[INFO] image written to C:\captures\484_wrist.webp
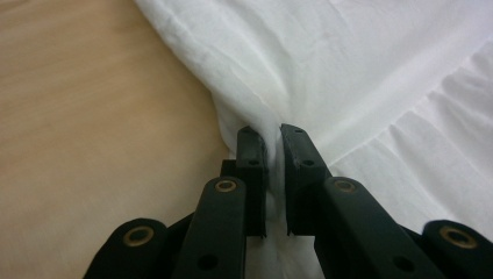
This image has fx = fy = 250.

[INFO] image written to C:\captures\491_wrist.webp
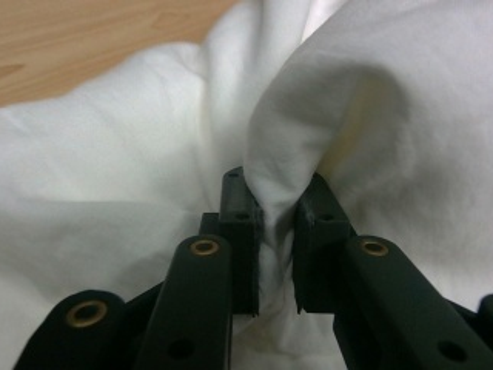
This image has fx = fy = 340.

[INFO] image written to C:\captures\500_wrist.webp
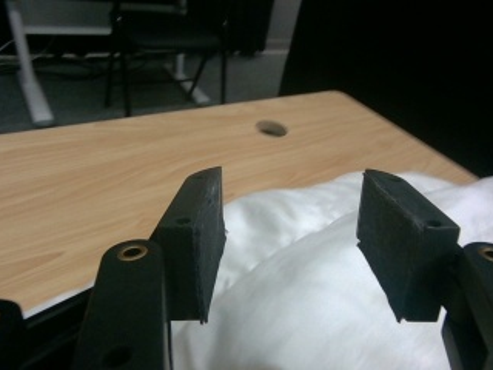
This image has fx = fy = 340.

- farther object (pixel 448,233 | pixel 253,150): pixel 253,150
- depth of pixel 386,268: 0.087m
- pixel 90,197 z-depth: 0.342m
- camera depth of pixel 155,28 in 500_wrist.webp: 1.316m
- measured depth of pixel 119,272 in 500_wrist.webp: 0.064m
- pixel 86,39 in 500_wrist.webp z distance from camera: 1.925m
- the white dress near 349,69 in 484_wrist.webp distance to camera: 0.148m
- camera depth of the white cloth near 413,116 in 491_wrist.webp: 0.086m
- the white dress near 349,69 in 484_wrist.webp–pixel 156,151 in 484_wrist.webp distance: 0.117m
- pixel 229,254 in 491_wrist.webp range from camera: 0.070m
